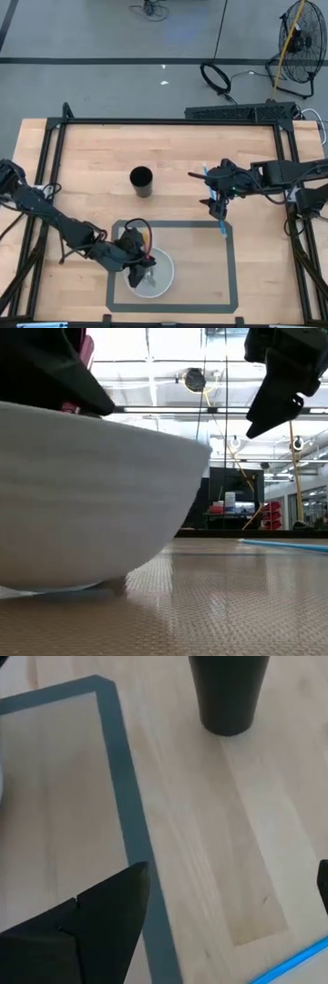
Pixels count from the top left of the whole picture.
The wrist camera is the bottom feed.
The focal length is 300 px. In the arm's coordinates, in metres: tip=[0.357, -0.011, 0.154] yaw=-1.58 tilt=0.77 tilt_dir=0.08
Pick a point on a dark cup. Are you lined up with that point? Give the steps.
Dark cup: at (229, 692)
Going straight down, the gripper lands at: (232, 916)
Gap right in the picture ≈ 0.003 m
Gap up in the picture ≈ 0.175 m
Picture right, in the arm's axes = (cos(yaw), sin(yaw)) = (cos(-1.58), sin(-1.58)) = (-0.009, -1.000)
Picture up, in the arm's axes = (-sin(yaw), cos(yaw)) = (1.000, -0.009)
Move = gap right · picture right + gap up · picture up = 0.003 · (-0.009, -1.000) + 0.175 · (1.000, -0.009) = (0.175, -0.005) m
Goal = tip + move = (0.357, -0.011) + (0.175, -0.005) = (0.532, -0.016) m
Length of the move = √(0.175² + (-0.005)²) = 0.175 m
Lined up (within 0.02 m)? 0.175 ≥ 0.02, so no
